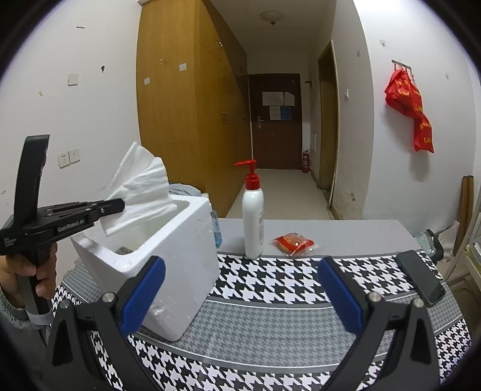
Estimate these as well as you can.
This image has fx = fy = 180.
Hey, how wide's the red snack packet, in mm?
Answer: Looks like 82 mm.
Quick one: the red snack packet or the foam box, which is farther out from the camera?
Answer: It's the red snack packet.
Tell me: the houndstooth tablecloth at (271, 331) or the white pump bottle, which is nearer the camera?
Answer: Pretty sure it's the houndstooth tablecloth.
